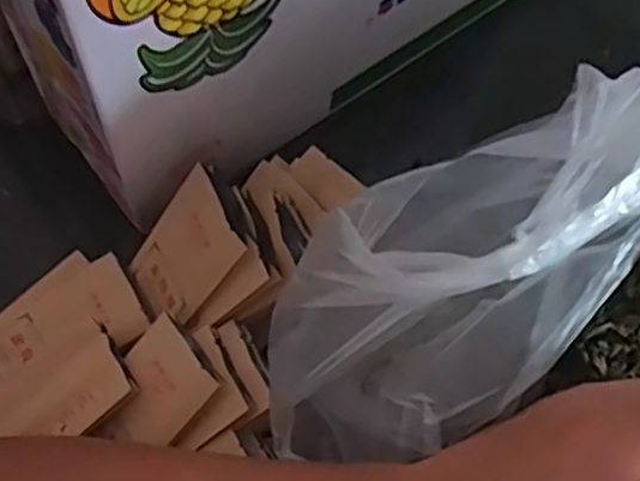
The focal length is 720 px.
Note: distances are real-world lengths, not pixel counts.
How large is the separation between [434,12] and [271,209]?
0.182 meters

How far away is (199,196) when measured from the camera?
35.0 centimetres

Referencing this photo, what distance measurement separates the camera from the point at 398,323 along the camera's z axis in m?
0.291

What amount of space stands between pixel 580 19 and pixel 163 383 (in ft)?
1.346

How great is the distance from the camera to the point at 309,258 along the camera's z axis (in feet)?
1.018

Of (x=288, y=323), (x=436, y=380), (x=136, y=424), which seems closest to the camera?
(x=436, y=380)

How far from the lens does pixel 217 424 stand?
337mm

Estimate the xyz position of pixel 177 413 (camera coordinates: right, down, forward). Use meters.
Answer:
(-0.070, 0.084, 0.338)

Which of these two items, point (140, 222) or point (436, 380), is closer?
point (436, 380)

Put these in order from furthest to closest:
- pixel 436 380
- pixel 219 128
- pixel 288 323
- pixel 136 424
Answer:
pixel 219 128 > pixel 136 424 > pixel 288 323 > pixel 436 380

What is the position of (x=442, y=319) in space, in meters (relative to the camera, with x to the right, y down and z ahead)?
(0.049, 0.033, 0.292)

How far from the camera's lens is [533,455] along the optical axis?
0.221m

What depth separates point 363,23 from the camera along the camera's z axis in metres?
0.413

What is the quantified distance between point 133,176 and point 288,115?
0.110 meters

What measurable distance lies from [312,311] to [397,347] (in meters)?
0.039

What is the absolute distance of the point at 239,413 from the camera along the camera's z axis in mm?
336

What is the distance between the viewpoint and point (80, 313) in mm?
393

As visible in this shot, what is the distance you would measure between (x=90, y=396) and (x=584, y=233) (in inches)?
9.58

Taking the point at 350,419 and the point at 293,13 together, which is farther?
the point at 293,13

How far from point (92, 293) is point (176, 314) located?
58 mm

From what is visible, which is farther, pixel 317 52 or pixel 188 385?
pixel 317 52

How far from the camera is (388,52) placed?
0.459 metres

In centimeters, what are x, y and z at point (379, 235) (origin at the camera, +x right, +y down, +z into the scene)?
(2.4, -0.1, 30.1)
